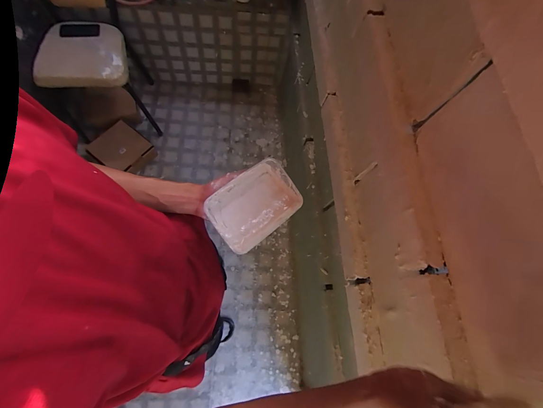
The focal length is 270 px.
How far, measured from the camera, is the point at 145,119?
5.229ft

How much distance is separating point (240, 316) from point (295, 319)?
30.5 cm

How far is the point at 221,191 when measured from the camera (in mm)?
460

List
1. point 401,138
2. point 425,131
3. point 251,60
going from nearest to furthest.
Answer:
point 425,131 → point 401,138 → point 251,60

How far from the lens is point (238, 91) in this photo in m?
1.785

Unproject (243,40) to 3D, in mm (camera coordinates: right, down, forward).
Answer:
(-155, -914, 1486)

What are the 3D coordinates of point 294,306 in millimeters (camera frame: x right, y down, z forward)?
(131, 573, 1487)

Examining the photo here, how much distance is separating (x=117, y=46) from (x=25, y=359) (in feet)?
4.676

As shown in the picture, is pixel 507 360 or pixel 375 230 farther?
pixel 375 230

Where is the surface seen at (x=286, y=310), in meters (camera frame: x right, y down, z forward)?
(0.082, 0.587, 1.469)

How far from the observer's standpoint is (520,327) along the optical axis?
35.3 cm

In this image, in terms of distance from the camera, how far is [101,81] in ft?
3.747

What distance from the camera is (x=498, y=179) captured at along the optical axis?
1.288 feet

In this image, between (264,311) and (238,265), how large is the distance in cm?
28.9

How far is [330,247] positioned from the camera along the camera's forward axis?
3.329 ft

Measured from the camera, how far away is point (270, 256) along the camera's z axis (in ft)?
5.083

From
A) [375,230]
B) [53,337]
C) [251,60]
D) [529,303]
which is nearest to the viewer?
[53,337]

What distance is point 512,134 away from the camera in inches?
14.60

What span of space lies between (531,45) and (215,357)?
5.146 feet

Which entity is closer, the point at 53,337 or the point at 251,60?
the point at 53,337

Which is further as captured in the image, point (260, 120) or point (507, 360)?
point (260, 120)

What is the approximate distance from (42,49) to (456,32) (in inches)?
56.60

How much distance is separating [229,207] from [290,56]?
1.396m
